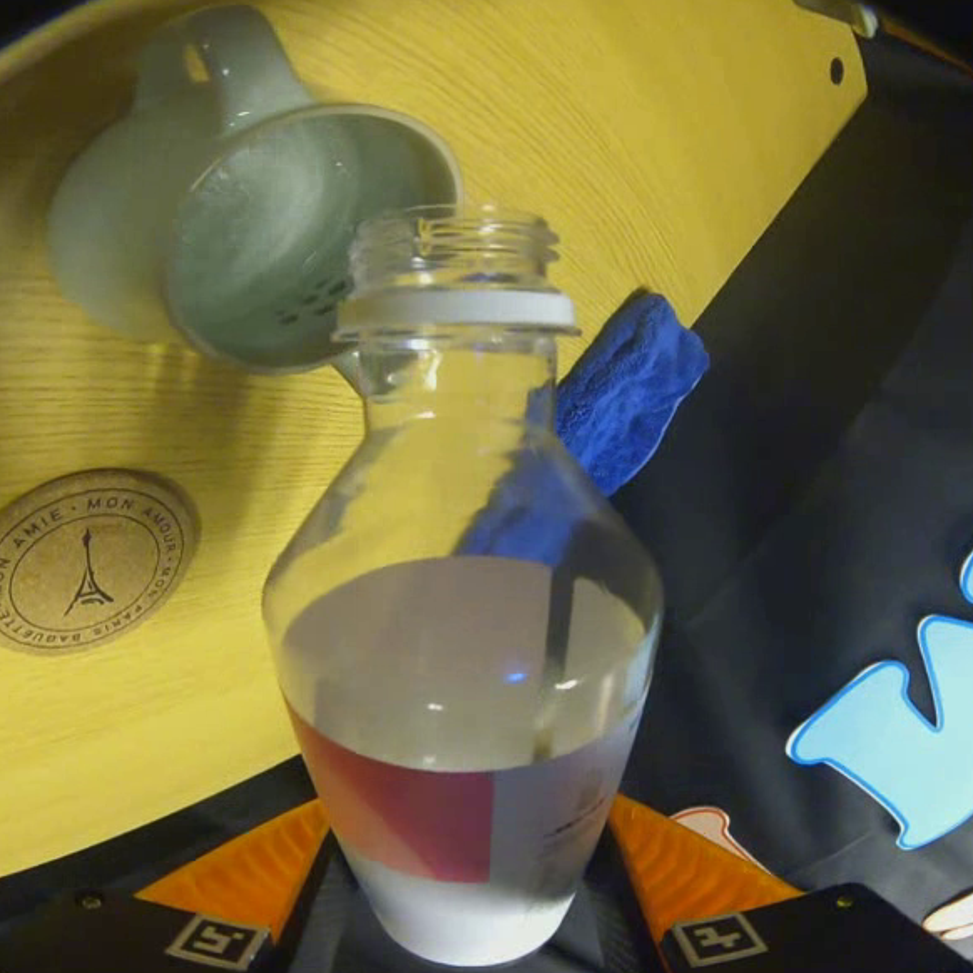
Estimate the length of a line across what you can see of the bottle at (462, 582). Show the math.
Physical span ≈ 5.7 cm
Opposite edges: (272, 640), (629, 532)
Span in the image = √((629 − 272)² + (640 − 532)²) = 373 px
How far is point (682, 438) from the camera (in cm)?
44.6
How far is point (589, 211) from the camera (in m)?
0.222
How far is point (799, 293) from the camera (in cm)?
35.2
